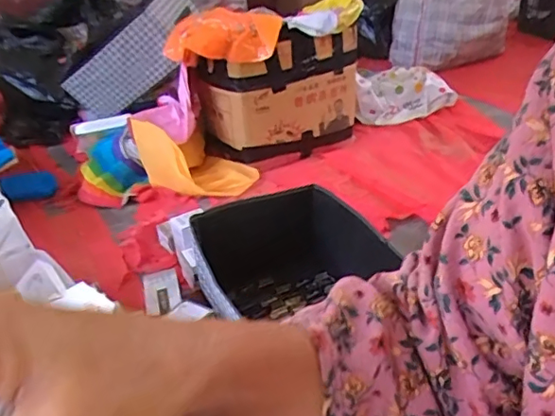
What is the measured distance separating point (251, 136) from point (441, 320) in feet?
4.473

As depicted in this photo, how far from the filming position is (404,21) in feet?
7.948

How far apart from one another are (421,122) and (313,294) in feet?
3.224

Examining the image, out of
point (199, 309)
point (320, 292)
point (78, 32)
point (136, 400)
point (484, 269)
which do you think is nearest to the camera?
point (136, 400)

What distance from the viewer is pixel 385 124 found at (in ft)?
6.369

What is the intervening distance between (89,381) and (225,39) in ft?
4.670

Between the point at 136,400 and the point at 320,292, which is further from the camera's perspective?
the point at 320,292

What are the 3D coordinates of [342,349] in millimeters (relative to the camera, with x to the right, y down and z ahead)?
(32, 70, 274)

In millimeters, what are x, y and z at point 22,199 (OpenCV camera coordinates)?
(-670, -23, 1477)

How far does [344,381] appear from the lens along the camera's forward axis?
269mm

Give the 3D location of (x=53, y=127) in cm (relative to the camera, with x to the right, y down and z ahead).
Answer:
(-74.8, -27.0, 188.1)

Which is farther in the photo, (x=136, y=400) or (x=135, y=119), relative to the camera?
(x=135, y=119)

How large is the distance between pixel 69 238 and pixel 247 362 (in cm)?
123.3

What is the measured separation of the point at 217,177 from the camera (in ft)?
5.110

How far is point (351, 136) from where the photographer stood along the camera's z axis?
1.793m

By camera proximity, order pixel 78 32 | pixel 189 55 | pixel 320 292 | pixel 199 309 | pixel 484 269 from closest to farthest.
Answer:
pixel 484 269, pixel 199 309, pixel 320 292, pixel 189 55, pixel 78 32

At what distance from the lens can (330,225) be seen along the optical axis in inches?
48.24

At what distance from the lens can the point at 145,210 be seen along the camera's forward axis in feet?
4.818

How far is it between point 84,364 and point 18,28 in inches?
82.36

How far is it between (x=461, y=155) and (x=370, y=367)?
4.937 ft

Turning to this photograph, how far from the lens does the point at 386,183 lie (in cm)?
156.4

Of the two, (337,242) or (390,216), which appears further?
(390,216)

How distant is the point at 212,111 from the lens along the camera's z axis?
5.605ft
